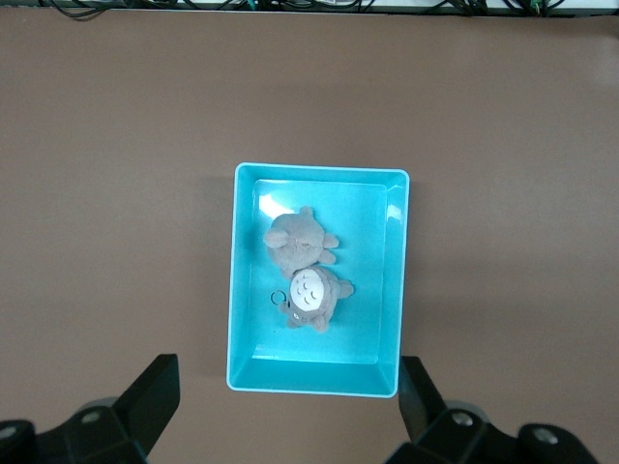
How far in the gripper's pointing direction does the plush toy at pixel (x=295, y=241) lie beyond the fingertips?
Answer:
around 39.7 centimetres
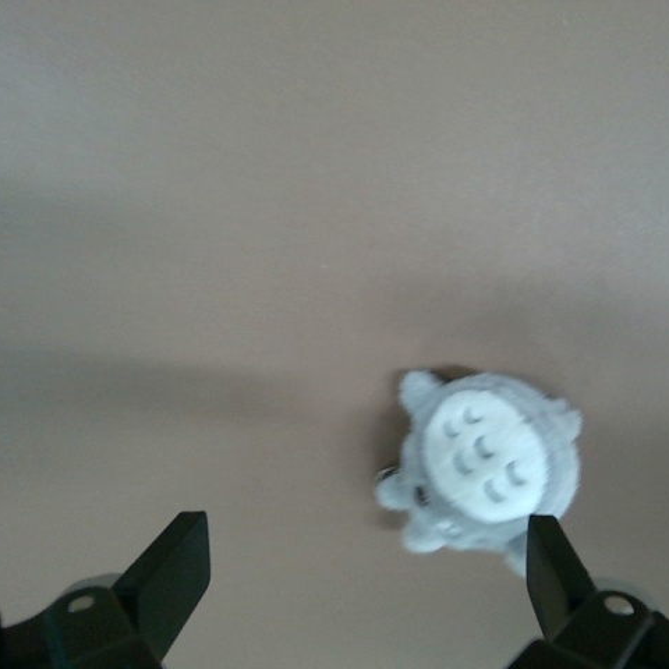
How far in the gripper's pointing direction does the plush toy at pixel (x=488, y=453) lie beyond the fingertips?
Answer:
around 8.9 centimetres
